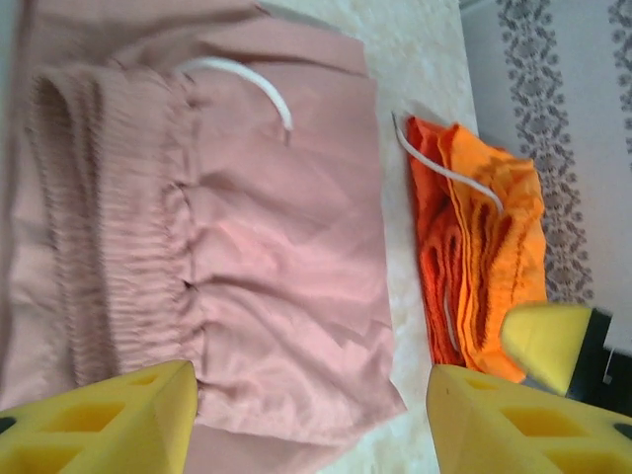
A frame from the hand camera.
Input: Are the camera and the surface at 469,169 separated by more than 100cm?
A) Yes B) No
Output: B)
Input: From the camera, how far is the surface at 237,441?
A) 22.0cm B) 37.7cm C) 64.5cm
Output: A)
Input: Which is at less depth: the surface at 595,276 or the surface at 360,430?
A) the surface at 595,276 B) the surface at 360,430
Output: B)
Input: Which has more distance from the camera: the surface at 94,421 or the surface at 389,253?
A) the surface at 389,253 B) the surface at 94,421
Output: A)
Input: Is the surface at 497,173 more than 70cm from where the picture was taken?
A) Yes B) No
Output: B)
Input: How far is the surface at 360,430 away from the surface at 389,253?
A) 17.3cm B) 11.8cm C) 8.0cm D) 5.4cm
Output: A)
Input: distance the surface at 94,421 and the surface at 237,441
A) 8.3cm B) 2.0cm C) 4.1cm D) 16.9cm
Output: D)
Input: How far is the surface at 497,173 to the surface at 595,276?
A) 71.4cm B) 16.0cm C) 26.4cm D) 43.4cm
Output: C)
